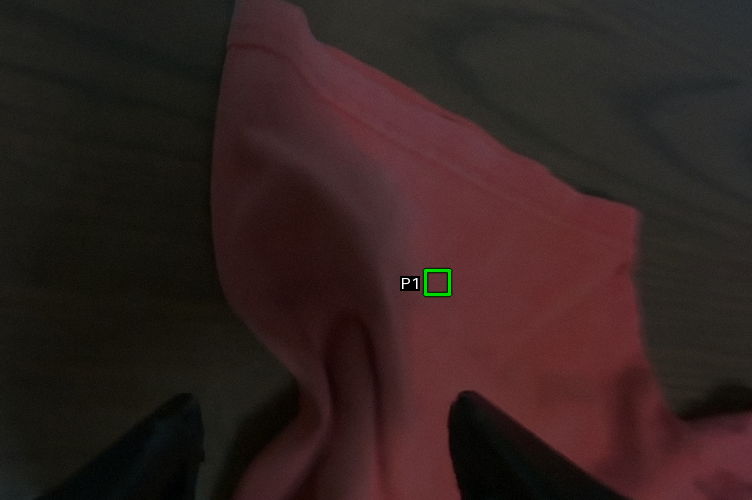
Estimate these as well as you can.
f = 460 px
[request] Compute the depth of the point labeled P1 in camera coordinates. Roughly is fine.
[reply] As far as I can tell, the point labeled P1 is 7 inches from the camera.
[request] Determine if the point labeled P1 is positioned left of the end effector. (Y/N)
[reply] N
